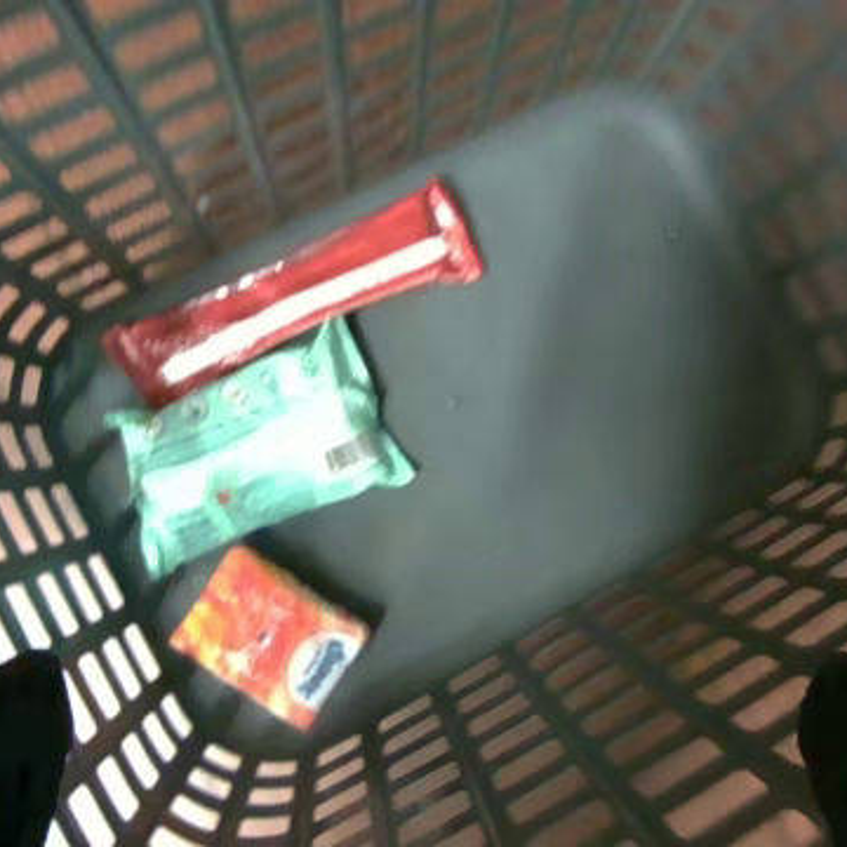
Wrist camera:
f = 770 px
fingertips → the barcode seen at column 356, row 450 ... 256 mm
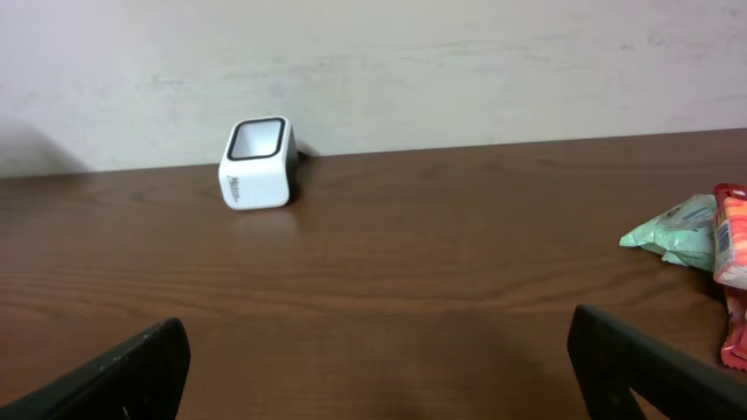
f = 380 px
fingertips → the teal packet seen at column 675, row 235 ... 358 mm
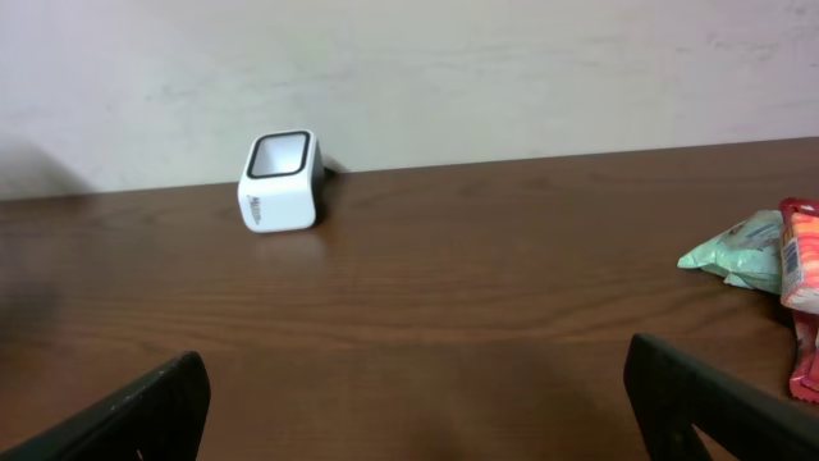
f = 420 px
fingertips → the teal packet seen at column 737, row 255 ... 357 mm
